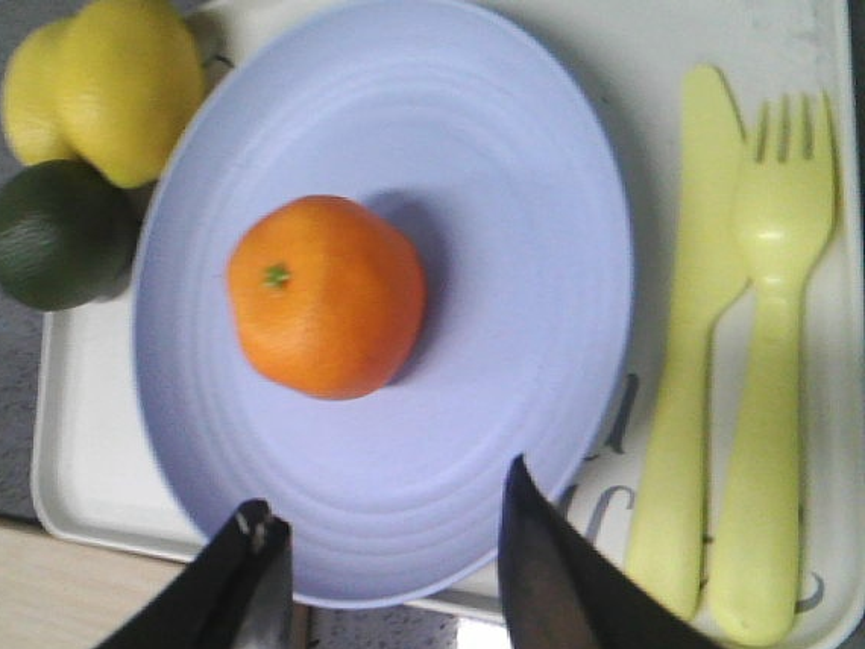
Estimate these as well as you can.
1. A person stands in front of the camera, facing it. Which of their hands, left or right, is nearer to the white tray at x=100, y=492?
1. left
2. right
2.
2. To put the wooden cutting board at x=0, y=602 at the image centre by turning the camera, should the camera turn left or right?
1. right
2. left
2.
